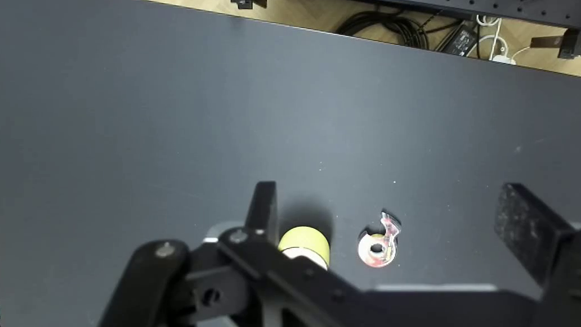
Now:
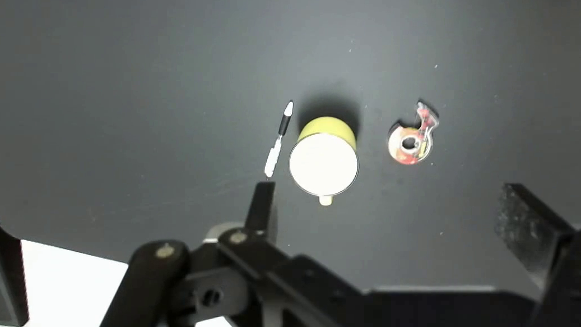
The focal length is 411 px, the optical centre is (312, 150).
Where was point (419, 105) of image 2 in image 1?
[382, 215]
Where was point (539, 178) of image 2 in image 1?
[496, 276]
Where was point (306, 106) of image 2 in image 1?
[285, 216]
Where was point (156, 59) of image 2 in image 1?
[153, 181]
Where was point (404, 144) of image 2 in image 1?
[372, 249]
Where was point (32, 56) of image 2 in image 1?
[45, 180]
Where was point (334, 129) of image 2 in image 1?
[310, 241]
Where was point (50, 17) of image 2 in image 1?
[63, 148]
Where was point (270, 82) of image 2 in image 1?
hidden
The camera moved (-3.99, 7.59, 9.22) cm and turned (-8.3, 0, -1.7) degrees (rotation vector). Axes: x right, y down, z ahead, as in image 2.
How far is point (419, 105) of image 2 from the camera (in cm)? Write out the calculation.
In image 1: (382, 215)
Lens distortion: small
With the camera's turn undone = (382, 215) rotated by (8.3, 0, 1.7) degrees = (380, 157)
Disparity in y = 157 − 105 = 52 px
Pixels from centre = 157 − 150 = 7 px
Depth = (focal length × move down − pixels from centre × move ahead) / disparity = (411 × 7.59 − 7 × 9.22) / 52 = (3119.49 − 64.54) / 52 = 3054.95 / 52 = 58.7 cm
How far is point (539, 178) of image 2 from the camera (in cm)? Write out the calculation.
In image 1: (496, 276)
Lens distortion: small
With the camera's turn undone = (496, 276) rotated by (8.3, 0, 1.7) degrees = (487, 218)
Disparity in x = 487 − 539 = -52 px
Pixels from centre = 487 − 312 = 175 px
Depth = (focal length × move right − pixels from centre × move ahead) / disparity = (411 × (-3.99) − 175 × 9.22) / (-52) = (-1639.89 − 1613.5) / (-52) = -3253.39 / (-52) = 62.6 cm
